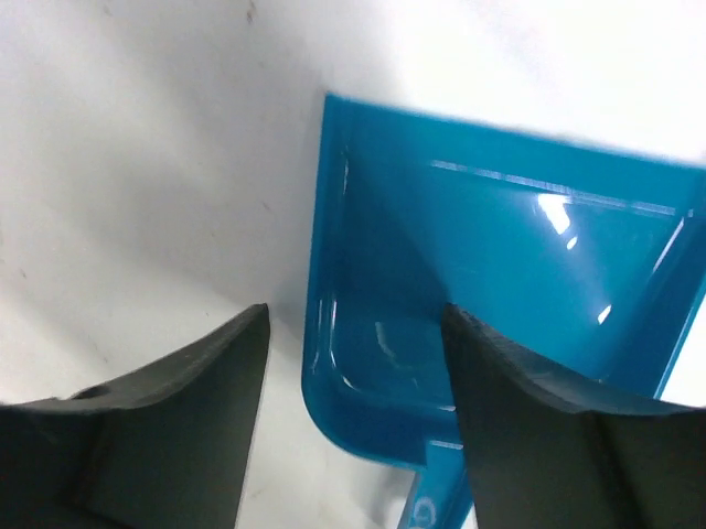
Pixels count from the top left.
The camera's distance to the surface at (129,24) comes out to 12.2 cm.
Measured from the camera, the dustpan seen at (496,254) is 14.0 cm away.
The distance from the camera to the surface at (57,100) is 12.9 cm.
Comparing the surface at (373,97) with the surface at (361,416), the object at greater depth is the surface at (361,416).
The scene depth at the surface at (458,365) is 12.5 cm.
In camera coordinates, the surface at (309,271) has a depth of 14.3 cm.
